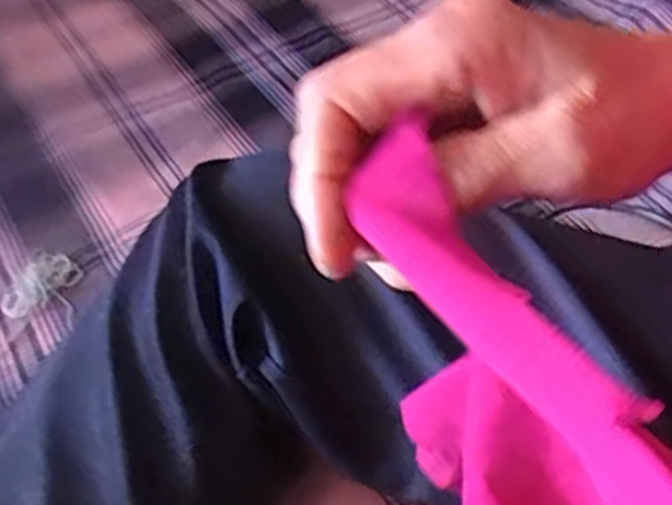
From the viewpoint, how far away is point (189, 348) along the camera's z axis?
0.43m

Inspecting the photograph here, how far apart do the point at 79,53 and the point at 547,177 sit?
0.76 metres

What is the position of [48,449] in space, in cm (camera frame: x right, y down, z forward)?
(-12.7, 8.9, 42.5)

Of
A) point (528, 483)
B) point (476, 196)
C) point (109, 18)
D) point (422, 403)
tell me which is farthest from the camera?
point (109, 18)

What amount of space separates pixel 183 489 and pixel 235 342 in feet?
0.24

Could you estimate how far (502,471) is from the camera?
31.4 cm

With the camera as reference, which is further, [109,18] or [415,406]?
[109,18]

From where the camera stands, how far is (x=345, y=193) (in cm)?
25.5

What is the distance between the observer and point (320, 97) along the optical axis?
25.4cm

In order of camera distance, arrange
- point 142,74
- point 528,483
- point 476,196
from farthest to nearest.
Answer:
point 142,74
point 528,483
point 476,196

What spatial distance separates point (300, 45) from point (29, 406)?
1.648ft

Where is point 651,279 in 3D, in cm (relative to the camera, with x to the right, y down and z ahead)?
(14.8, 1.2, 41.0)

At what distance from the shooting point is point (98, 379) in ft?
1.42

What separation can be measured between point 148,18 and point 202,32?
0.08 metres

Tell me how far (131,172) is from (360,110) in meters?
0.53

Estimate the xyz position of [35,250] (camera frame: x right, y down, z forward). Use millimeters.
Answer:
(-216, 0, 701)

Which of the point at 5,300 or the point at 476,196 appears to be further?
the point at 5,300

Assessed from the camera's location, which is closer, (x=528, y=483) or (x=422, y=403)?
(x=528, y=483)

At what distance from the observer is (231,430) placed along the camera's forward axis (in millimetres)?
434

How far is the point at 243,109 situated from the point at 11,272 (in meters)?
0.23

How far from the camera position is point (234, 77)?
0.84 m

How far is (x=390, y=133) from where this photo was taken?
0.830ft

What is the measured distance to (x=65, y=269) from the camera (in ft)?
2.24
